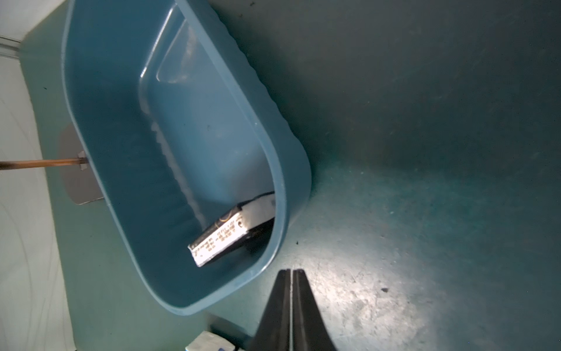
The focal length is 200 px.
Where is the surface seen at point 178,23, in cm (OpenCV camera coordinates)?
(-10.5, -14.0, 19.7)

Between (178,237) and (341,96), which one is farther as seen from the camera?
(178,237)

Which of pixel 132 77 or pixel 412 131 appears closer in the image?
pixel 412 131

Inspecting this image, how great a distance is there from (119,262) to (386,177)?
422mm

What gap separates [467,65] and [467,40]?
0.012m

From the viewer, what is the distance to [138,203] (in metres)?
0.176

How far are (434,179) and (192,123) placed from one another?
21.0 cm

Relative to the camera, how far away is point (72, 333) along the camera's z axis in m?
0.501

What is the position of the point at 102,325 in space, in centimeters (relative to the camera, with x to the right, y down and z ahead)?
(-36.1, 28.5, 39.3)

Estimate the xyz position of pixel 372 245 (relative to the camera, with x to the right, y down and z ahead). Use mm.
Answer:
(62, 46, 137)

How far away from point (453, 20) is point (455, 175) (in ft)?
0.266

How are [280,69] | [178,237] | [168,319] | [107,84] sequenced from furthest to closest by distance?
[168,319]
[107,84]
[178,237]
[280,69]

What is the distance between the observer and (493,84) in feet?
0.342

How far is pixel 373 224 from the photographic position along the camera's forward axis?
135 millimetres

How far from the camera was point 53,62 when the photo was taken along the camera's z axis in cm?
39.3

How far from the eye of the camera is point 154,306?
291 millimetres

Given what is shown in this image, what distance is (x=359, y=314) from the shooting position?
145 mm

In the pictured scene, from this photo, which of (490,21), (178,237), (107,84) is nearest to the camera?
(490,21)

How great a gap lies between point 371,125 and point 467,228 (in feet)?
0.258

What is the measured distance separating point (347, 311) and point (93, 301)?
534 millimetres

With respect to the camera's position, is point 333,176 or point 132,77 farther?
point 132,77

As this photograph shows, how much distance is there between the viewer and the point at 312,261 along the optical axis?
158mm

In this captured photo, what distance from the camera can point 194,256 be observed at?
150mm
